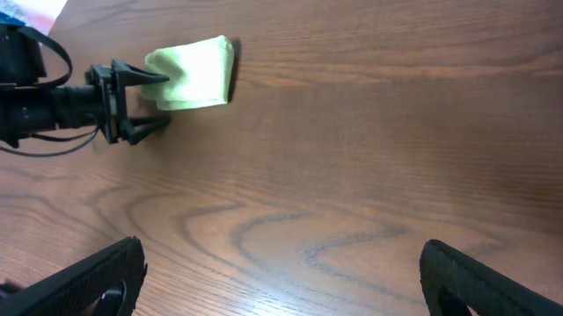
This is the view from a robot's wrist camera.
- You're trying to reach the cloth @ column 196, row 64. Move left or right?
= left
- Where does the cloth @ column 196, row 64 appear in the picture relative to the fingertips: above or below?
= above
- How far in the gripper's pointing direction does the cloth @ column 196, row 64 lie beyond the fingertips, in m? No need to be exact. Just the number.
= 0.40
